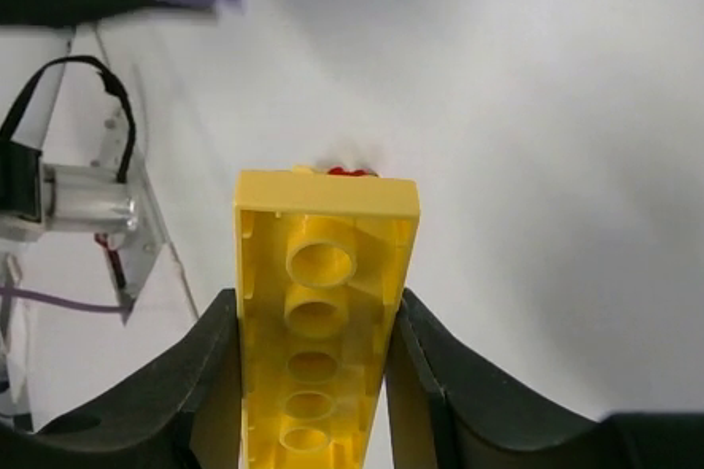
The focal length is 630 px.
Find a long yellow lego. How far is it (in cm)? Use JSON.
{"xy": [323, 239], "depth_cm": 10.7}
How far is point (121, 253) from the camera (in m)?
0.638
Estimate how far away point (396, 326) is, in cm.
12.1
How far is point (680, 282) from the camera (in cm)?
22.1
